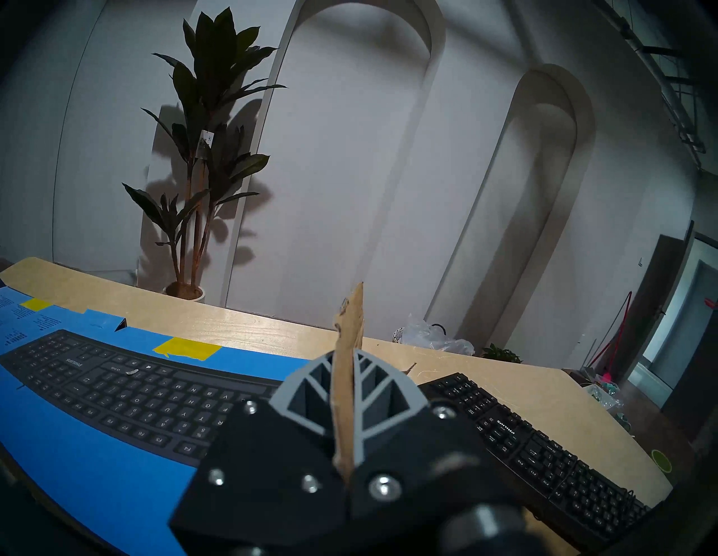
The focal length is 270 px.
Q: Let me know the depth of the point at (257, 261).
Options: 3.7 m | 1.7 m | 0.8 m | 0.4 m
A: 1.7 m
Q: Given the point at (376, 323) and the point at (246, 39), return the one closer to the camera.
Options: the point at (246, 39) | the point at (376, 323)
A: the point at (246, 39)
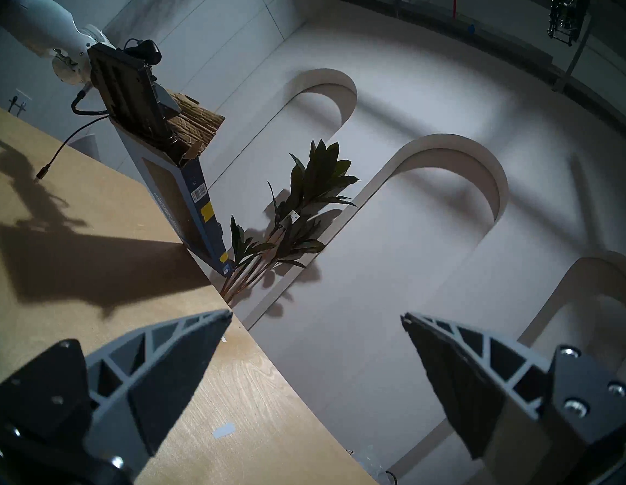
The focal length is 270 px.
Q: Let me know the depth of the plant located at (305, 203).
Options: 0.9 m | 1.8 m
A: 1.8 m
Q: Given the point at (265, 67) and the point at (217, 402), return the one closer to the camera.
Options: the point at (217, 402) | the point at (265, 67)
A: the point at (217, 402)
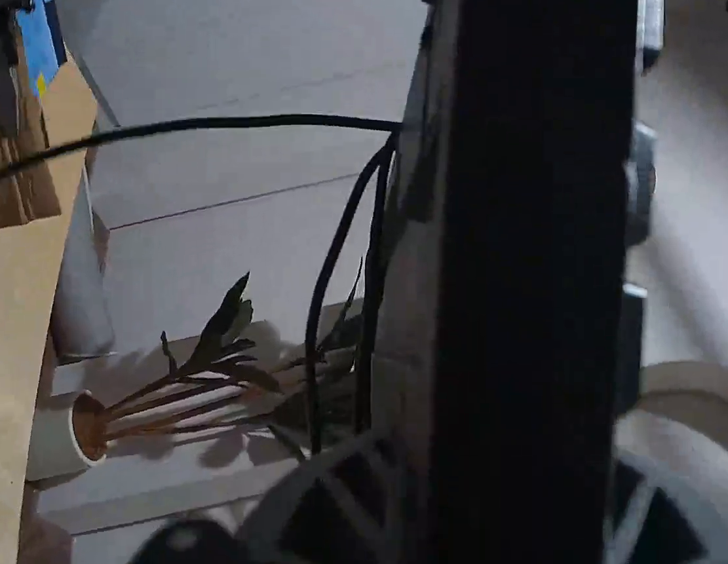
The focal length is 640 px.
Q: Let me know the depth of the point at (198, 481).
Options: 1.1 m | 1.9 m
A: 1.9 m
Q: Given the point at (385, 37) and the point at (56, 311), return the one closer to the camera.
Options: the point at (56, 311) | the point at (385, 37)
A: the point at (56, 311)
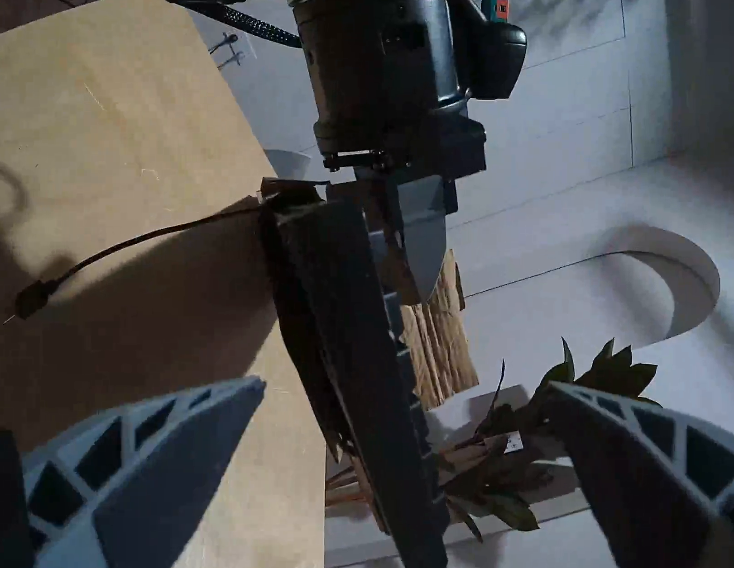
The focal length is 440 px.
Q: Let me know the depth of the keyboard located at (364, 378).
Options: 0.1 m | 0.2 m | 0.3 m
A: 0.2 m
Q: Given the point at (418, 257) and the point at (504, 500), return the one closer to the camera.
Options: the point at (418, 257) | the point at (504, 500)
A: the point at (418, 257)
